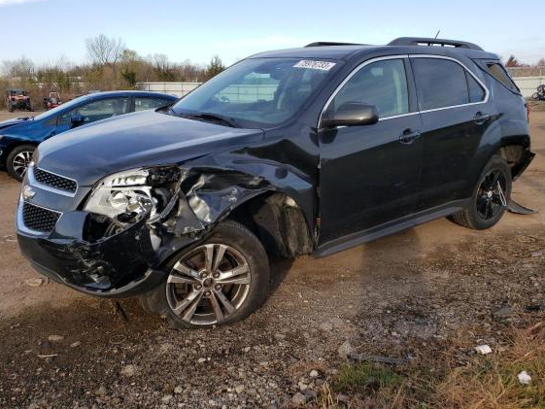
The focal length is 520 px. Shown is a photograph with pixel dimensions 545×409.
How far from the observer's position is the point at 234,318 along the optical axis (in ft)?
12.0

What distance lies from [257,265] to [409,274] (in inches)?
66.2

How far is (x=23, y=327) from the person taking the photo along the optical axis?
3652mm

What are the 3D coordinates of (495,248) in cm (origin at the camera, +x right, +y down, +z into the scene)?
(229, 45, 532)

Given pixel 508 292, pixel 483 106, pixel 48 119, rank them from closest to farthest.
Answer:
pixel 508 292, pixel 483 106, pixel 48 119

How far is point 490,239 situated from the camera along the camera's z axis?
5606 millimetres

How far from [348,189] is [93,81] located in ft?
164

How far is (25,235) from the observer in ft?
11.2

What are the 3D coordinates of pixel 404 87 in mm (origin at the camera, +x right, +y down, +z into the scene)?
(1162, -1025, 4574)

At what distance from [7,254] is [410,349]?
390 centimetres

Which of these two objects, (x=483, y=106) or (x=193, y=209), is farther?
(x=483, y=106)

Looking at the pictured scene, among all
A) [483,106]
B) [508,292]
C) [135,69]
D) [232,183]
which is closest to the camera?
[232,183]

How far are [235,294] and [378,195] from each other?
1481 millimetres

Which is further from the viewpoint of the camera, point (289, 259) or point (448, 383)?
point (289, 259)

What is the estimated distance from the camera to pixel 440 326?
364 cm

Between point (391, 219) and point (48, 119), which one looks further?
point (48, 119)

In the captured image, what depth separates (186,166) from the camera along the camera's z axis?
3.27 meters

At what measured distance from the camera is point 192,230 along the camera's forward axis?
3.22 m

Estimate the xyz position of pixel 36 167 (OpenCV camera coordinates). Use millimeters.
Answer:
(-1662, -260, 3674)

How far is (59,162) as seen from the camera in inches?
135

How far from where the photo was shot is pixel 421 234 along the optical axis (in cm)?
574

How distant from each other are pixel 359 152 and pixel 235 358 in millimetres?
1843

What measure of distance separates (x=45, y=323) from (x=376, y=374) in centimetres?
234
